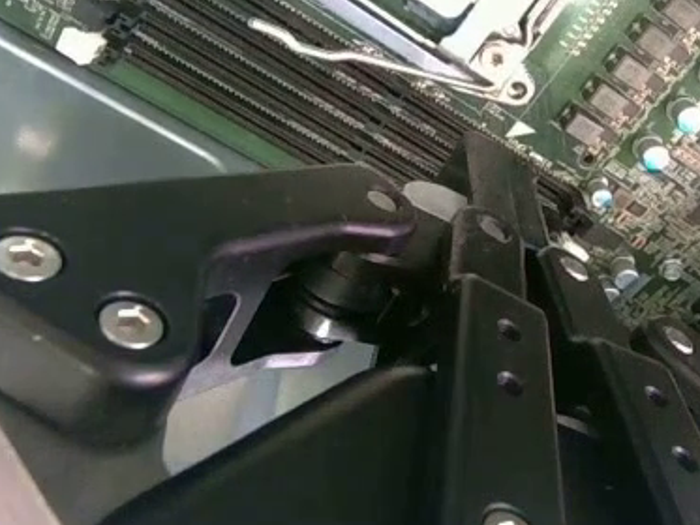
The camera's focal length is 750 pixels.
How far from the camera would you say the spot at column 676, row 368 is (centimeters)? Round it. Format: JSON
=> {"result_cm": 11}
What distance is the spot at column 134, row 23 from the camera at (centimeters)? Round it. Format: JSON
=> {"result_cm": 20}
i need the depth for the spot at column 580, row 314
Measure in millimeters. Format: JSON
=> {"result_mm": 112}
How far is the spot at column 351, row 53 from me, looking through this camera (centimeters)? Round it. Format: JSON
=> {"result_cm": 21}
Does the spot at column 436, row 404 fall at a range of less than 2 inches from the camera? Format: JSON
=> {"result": false}
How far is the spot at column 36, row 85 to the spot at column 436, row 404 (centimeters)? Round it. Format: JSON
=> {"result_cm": 17}
